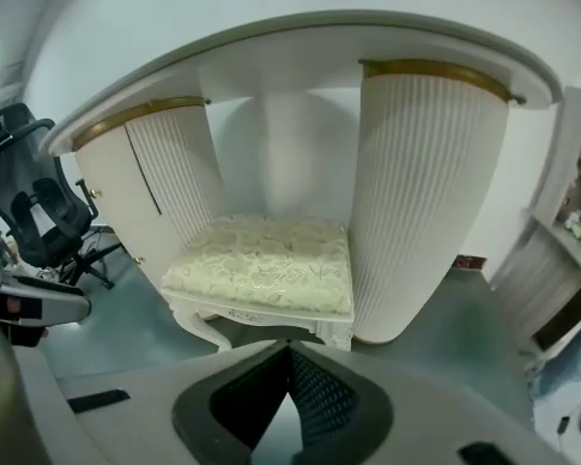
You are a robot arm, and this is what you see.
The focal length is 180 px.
Input: Which is closer to the camera if you compare the spot at 290,229 and the stool near 262,264? Reply in plain English.
Output: Should be the stool near 262,264.
Input: In this picture, how far from the camera is the spot at 276,170? Reply in plain English.
Output: Approximately 68.4 centimeters.
Input: Based on this photo, what's the distance between the stool near 262,264 and the spot at 290,229? Reply in plain English.
Output: Straight line: 10.4 centimeters.
Input: What depth does the camera see the spot at 200,247 at? Reply in plain English.
Output: 35.1 centimeters.
Input: Relative to the camera, is the spot at 169,221 farther off than the spot at 224,333? Reply YES or NO.
Output: NO
Input: How far from the camera would you say the spot at 191,168 is? Reply in plain English.
Output: That's 39.5 centimeters.
